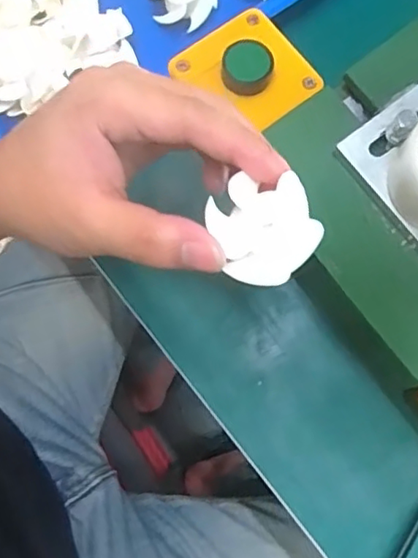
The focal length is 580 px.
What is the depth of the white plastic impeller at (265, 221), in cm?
22.6
